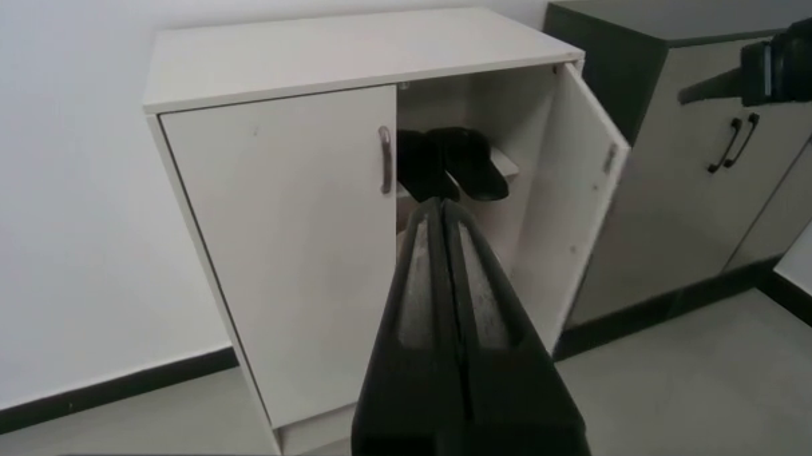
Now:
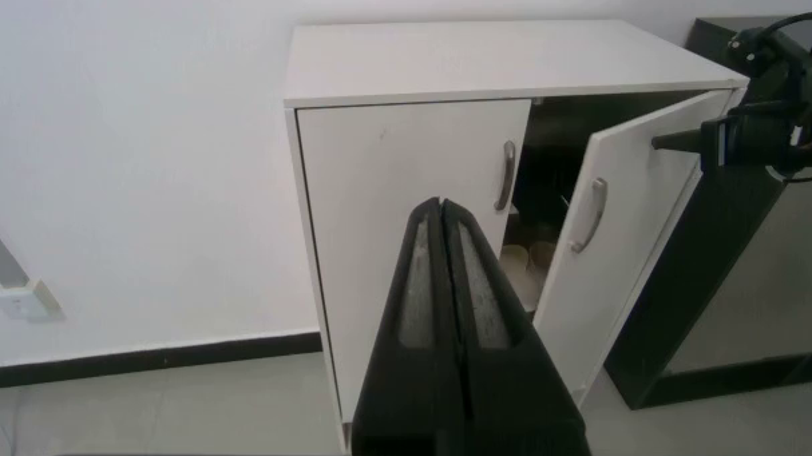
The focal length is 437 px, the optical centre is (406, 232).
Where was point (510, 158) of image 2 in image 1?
[386, 142]
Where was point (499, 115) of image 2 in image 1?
[367, 103]
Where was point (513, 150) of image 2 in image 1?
[388, 134]
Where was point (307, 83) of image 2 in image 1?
[168, 88]
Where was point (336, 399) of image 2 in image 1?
[262, 409]
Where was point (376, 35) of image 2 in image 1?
[244, 36]
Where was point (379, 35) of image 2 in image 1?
[247, 36]
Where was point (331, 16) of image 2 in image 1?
[195, 20]
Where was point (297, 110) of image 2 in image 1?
[160, 115]
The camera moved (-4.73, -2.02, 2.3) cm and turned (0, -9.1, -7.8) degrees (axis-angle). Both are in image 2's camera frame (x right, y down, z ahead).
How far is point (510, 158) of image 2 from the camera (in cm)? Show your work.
Same point in image 1: (386, 142)
Lens distortion: small
Corrected for the turn = (386, 142) rotated by (0, 9.1, 7.8) degrees = (468, 144)
Parallax in x = 468 - 510 = -42 px
Pixels from centre = 468 - 406 = 62 px
Depth = (focal length * move right - pixels from centre * move ahead) / parallax = (437 * (-4.73) - 62 * 2.3) / (-42) = (-2067.01 - 142.6) / (-42) = -2209.61 / (-42) = 52.6 cm
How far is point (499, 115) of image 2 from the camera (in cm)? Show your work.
Same point in image 1: (367, 103)
Lens distortion: small
Corrected for the turn = (367, 103) rotated by (0, 9.1, 7.8) degrees = (454, 103)
Parallax in x = 454 - 499 = -45 px
Pixels from centre = 454 - 406 = 48 px
Depth = (focal length * move right - pixels from centre * move ahead) / parallax = (437 * (-4.73) - 48 * 2.3) / (-45) = (-2067.01 - 110.4) / (-45) = -2177.41 / (-45) = 48.4 cm
